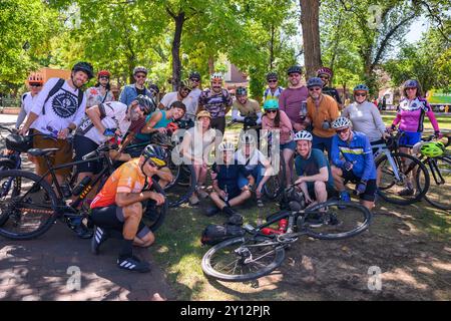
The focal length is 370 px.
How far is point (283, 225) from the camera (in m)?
4.623
